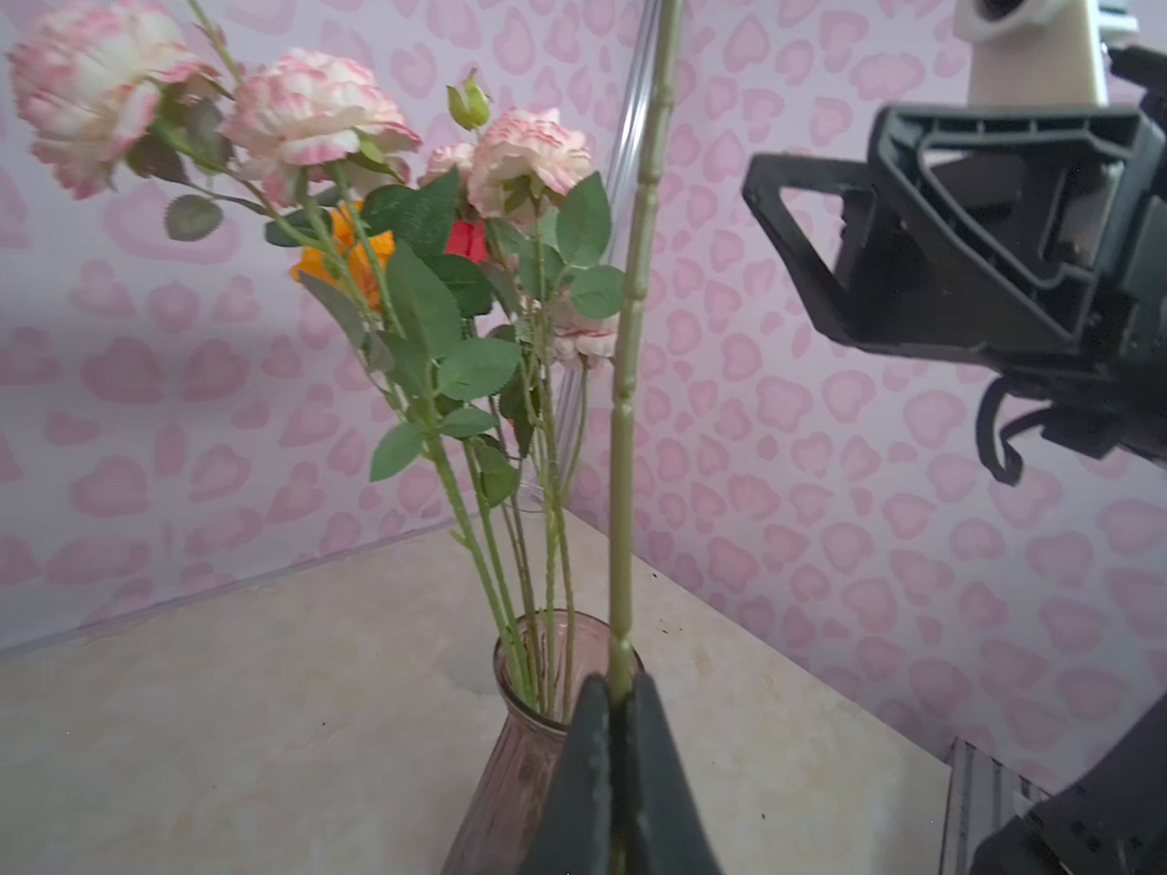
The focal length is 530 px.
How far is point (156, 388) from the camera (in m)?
0.522
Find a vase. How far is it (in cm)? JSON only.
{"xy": [500, 824], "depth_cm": 33.6}
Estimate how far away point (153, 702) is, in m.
0.464
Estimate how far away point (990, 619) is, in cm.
67.0
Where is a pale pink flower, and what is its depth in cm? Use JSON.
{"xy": [95, 62], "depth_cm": 19.0}
